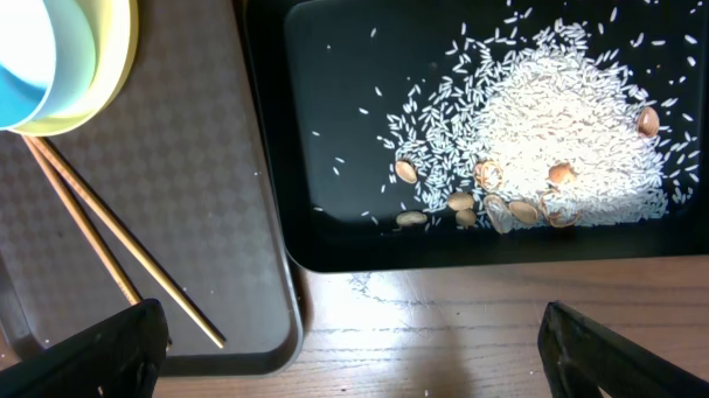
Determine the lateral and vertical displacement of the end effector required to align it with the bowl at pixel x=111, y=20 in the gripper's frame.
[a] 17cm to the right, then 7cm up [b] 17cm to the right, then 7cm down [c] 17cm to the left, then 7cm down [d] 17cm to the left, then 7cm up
[d] 17cm to the left, then 7cm up
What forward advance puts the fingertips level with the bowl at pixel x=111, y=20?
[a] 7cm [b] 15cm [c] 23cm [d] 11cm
[c] 23cm
